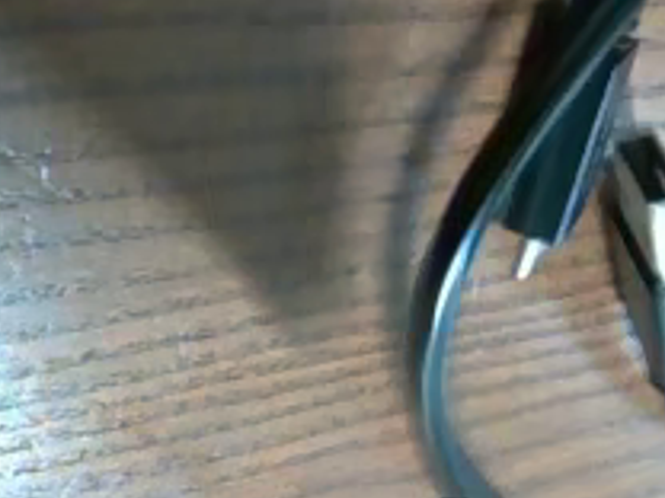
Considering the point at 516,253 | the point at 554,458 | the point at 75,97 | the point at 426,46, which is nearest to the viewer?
the point at 75,97

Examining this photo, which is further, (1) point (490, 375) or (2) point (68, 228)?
(1) point (490, 375)

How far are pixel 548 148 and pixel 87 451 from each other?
58 millimetres

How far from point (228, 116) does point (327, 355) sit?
3.6 cm

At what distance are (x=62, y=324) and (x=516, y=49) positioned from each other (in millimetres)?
54

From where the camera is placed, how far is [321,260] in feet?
0.364

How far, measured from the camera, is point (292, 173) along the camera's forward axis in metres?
0.102

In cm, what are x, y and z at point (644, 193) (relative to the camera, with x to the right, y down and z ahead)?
(3.5, -0.7, 13.1)

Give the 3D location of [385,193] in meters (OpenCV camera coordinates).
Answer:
(0.005, -0.006, 0.111)

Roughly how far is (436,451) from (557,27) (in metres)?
0.057

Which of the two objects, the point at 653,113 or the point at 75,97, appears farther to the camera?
the point at 653,113

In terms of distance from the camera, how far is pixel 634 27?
0.390 ft

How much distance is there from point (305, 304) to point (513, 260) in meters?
0.029

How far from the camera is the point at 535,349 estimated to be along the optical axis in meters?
0.143

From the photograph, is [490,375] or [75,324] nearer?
[75,324]

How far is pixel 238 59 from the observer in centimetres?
9.1

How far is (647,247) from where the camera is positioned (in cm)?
13.7

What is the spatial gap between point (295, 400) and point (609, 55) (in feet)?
0.163

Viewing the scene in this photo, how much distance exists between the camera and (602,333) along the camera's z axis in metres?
0.150

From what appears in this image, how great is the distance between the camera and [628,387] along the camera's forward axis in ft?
0.530

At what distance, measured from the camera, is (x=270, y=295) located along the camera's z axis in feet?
0.359

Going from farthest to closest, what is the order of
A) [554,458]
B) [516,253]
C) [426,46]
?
[554,458] > [516,253] > [426,46]

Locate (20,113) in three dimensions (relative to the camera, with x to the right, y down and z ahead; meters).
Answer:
(-0.025, -0.011, 0.081)
